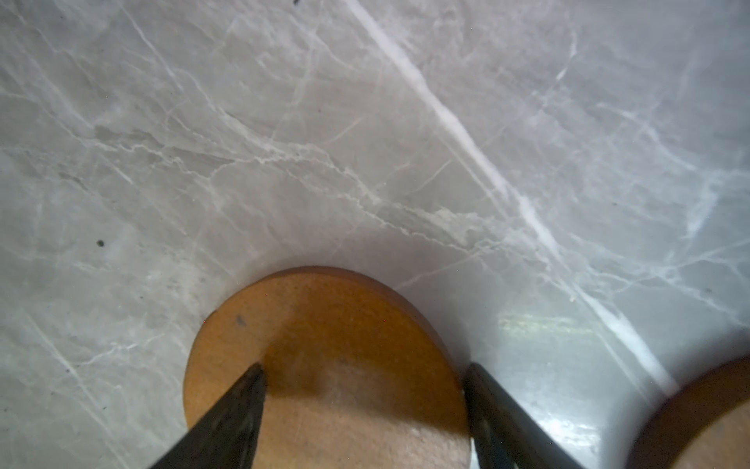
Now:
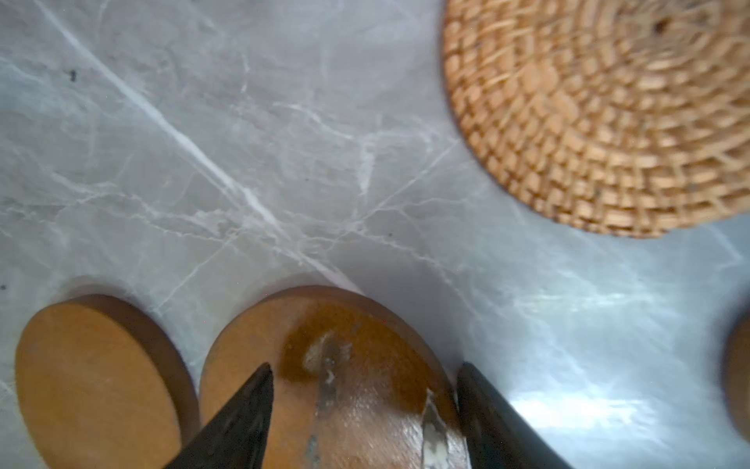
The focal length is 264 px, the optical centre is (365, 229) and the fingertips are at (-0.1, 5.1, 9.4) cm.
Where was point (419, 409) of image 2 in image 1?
out of view
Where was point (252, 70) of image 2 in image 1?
[580, 55]
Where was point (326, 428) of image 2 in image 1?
out of view
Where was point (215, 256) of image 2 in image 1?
[451, 267]
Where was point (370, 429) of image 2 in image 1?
out of view
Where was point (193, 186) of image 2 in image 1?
[445, 177]
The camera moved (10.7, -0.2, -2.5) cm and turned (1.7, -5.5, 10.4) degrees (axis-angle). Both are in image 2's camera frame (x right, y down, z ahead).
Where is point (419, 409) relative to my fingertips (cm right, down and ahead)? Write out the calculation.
In image 1: out of view, so can't triangulate
Estimated depth ≈ 8.6 cm
Right of the camera ≈ 1.8 cm
Down from the camera ≈ 5.5 cm
From the fingertips = (right, down, depth) - fingertips = (1.8, 5.5, 8.6) - (-0.1, 5.1, 9.4) = (1.9, 0.4, -0.8) cm
Would closing now pinch that exact spot? yes
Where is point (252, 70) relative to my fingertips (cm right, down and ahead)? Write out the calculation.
In image 1: (580, 55)
Lens distortion: small
Without the rotation = (580, 55) rotated by (-1.7, 5.5, -10.4) degrees = (582, 12)
Disparity in x = 582 - 252 = 330 px
Pixels from centre = 582 - 365 = 217 px
Depth = (focal length · move right - pixels from centre · move ahead) / disparity = (264 · 10.7 - 217 · (-2.5)) / 330 = (2824.8 - (-542.5)) / 330 = 3367.3 / 330 = 10.2 cm
Right of the camera ≈ -4.4 cm
Down from the camera ≈ -5.7 cm
From the fingertips = (right, down, depth) - fingertips = (-4.4, -5.7, 10.2) - (-0.1, 5.1, 9.4) = (-4.3, -10.8, 0.8) cm
Would closing now pinch that exact spot? no
